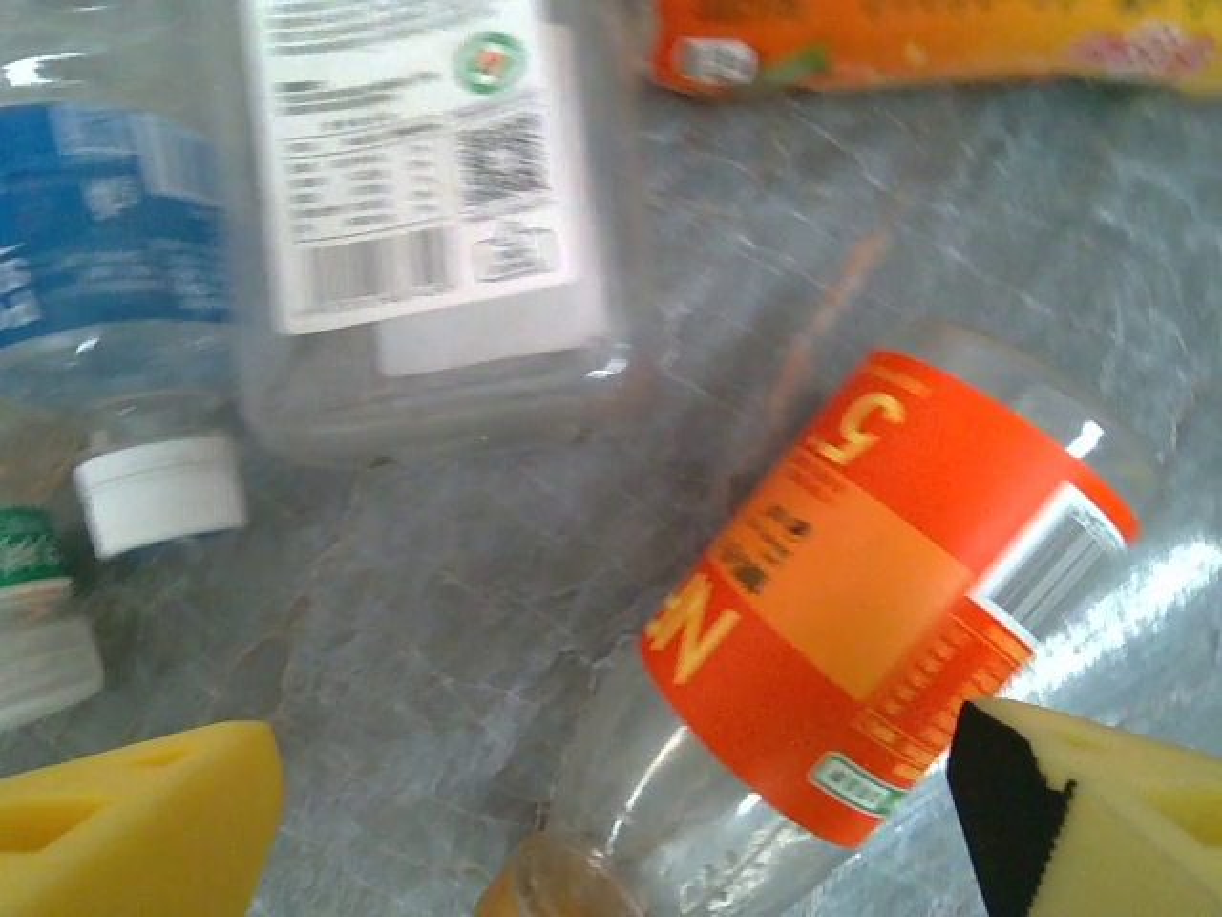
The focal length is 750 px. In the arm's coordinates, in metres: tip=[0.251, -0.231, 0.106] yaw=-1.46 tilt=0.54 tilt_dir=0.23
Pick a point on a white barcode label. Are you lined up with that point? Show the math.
White barcode label: pixel (421, 191)
Spot straight below the gripper: (634, 661)
Error right in the picture ≈ -0.039 m
Error up in the picture ≈ 0.092 m
Picture right, in the arm's axes = (cos(yaw), sin(yaw)) = (cos(-1.46), sin(-1.46)) = (0.111, -0.994)
Picture up, in the arm's axes = (-sin(yaw), cos(yaw)) = (0.994, 0.111)
Move = error right × picture right + error up × picture up = -0.039 × (0.111, -0.994) + 0.092 × (0.994, 0.111) = (0.087, 0.049) m
New position = tip + move = (0.251, -0.231) + (0.087, 0.049) = (0.338, -0.182) m
Length of the move = √(0.087² + 0.049²) = 0.100 m
Lined up (within 0.02 m)? 0.100 ≥ 0.02, so no
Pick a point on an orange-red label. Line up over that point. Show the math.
Orange-red label: pixel (898, 593)
Spot straight below the gripper: (634, 661)
Error right in the picture ≈ 0.045 m
Error up in the picture ≈ 0.015 m
Picture right, in the arm's axes = (cos(yaw), sin(yaw)) = (cos(-1.46), sin(-1.46)) = (0.111, -0.994)
Picture up, in the arm's axes = (-sin(yaw), cos(yaw)) = (0.994, 0.111)
Move = error right × picture right + error up × picture up = 0.045 × (0.111, -0.994) + 0.015 × (0.994, 0.111) = (0.020, -0.043) m
New position = tip + move = (0.251, -0.231) + (0.020, -0.043) = (0.271, -0.274) m
Length of the move = √(0.020² + (-0.043)²) = 0.047 m
Lined up before the move (within 0.02 m)? 0.047 ≥ 0.02, so no
